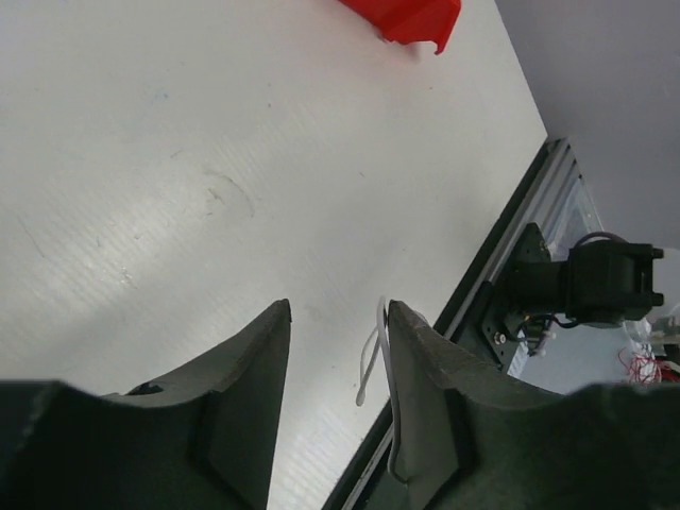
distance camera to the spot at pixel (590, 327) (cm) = 68
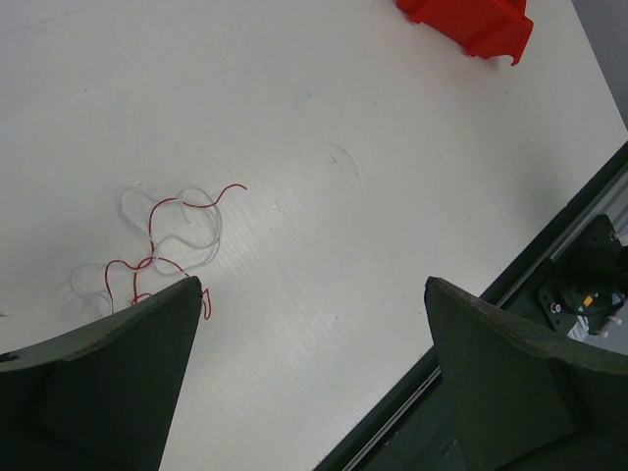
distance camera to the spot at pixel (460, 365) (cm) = 11
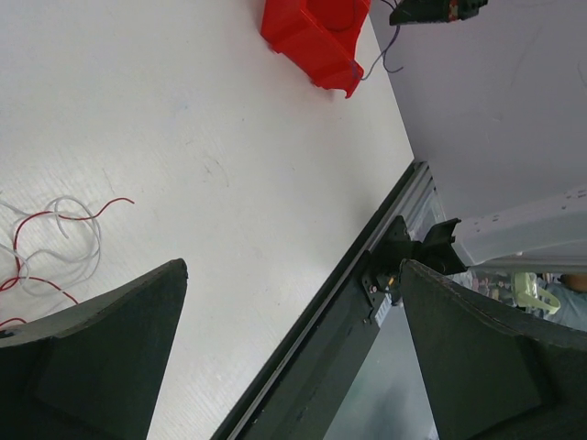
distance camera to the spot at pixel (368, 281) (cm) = 61
